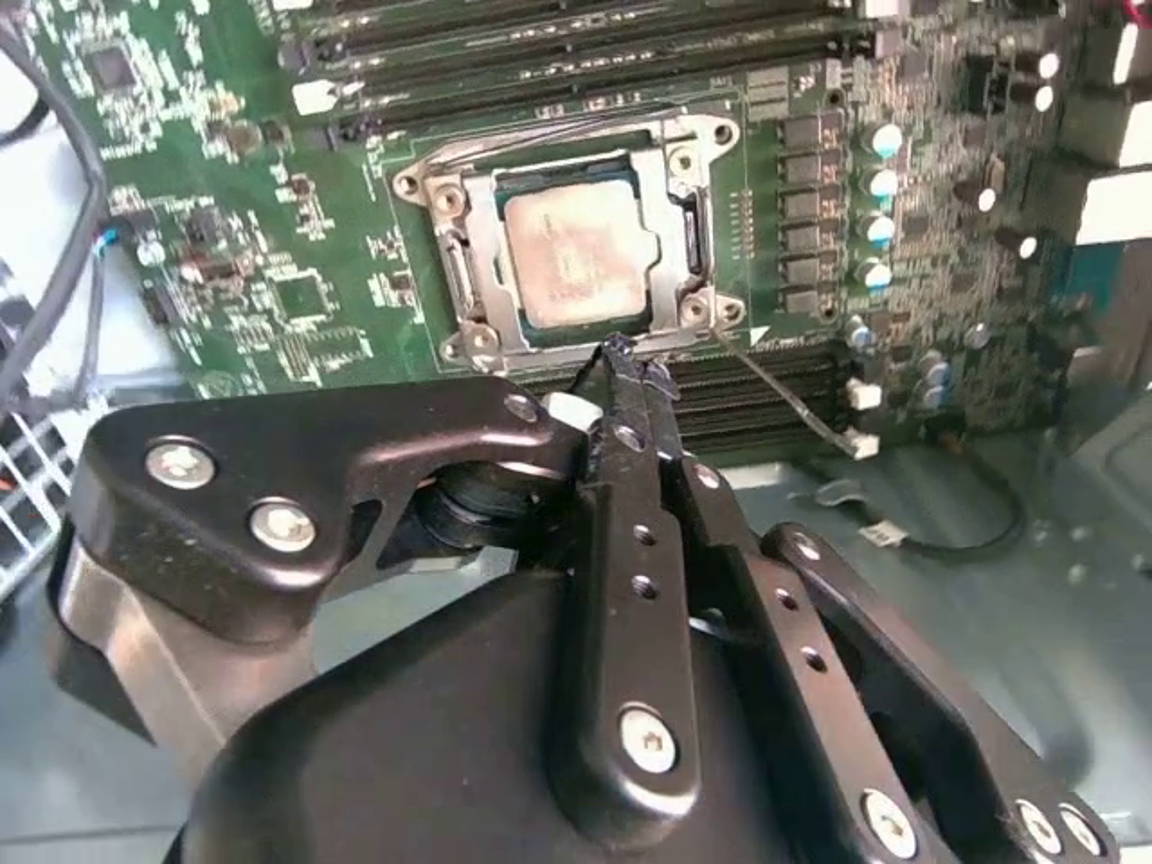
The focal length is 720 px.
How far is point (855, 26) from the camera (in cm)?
18.4
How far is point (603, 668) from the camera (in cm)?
6.7
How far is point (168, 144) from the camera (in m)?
0.209
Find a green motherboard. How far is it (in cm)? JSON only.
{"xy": [369, 189], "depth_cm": 21.5}
